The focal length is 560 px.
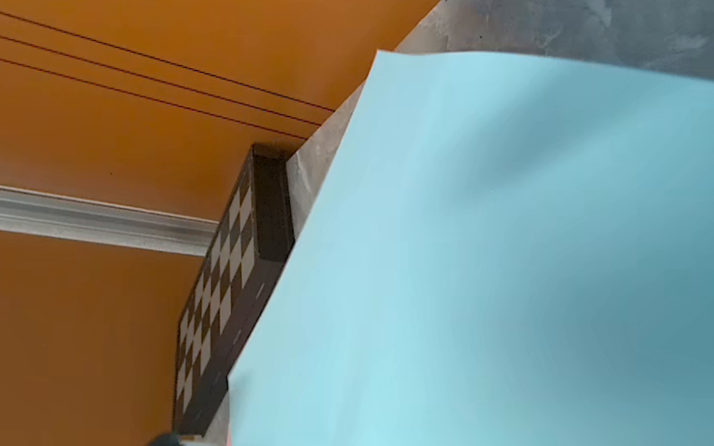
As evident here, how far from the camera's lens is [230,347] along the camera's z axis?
0.654 meters

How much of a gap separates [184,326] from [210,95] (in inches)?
13.70

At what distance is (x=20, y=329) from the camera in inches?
32.18

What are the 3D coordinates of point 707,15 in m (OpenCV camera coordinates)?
(0.140, -0.077, 0.200)

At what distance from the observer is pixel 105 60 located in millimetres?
531

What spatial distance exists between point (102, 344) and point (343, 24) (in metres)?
0.593

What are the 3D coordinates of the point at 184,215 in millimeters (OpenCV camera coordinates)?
(-250, -18, 889)

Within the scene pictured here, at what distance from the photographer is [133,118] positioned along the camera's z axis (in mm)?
628

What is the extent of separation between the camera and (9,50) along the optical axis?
0.524 meters

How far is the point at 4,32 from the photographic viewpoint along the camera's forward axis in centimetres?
50.1

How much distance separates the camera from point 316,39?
1.591ft

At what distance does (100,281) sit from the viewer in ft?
2.862

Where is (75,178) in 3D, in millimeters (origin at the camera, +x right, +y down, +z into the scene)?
(-353, -60, 776)

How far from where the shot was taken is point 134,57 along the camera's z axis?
0.525 m
